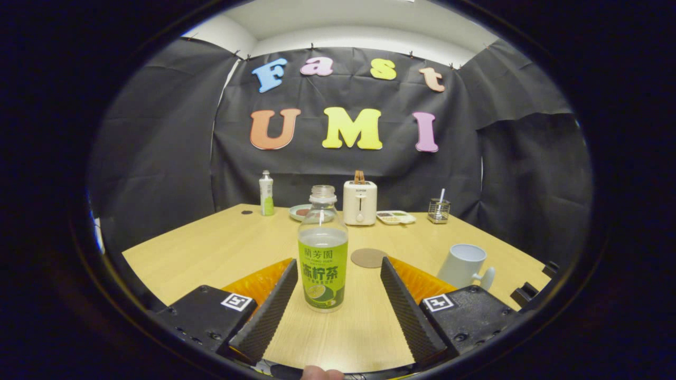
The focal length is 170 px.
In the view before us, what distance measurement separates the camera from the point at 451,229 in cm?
53.2

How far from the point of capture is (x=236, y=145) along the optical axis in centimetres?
80.5

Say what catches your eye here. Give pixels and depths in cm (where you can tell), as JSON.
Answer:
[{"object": "round brown coaster", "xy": [368, 257], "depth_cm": 36.5}, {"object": "plate", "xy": [301, 212]}, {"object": "shallow tray", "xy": [396, 217], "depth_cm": 66.9}, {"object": "white cup", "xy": [463, 266], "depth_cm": 18.6}, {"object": "wooden table", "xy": [211, 248], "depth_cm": 31.2}, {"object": "wire holder", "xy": [438, 210]}]

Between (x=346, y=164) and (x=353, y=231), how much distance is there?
487 mm

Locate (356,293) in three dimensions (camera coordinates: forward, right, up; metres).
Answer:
(0.237, 0.022, -0.192)

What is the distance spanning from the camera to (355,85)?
866mm

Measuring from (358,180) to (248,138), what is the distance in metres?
0.698

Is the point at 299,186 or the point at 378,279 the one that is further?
the point at 299,186

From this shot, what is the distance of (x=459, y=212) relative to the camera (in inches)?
36.40

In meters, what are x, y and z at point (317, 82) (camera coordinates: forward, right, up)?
(0.851, -0.164, 0.813)

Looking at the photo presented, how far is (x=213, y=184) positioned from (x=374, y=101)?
45.03 inches

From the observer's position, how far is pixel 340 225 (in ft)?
0.603

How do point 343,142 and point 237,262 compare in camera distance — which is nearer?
point 237,262

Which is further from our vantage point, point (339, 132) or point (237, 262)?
point (339, 132)

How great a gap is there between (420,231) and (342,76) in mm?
1112

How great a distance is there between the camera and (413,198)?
942mm

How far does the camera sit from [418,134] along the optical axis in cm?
90.0

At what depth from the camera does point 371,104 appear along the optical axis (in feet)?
2.932
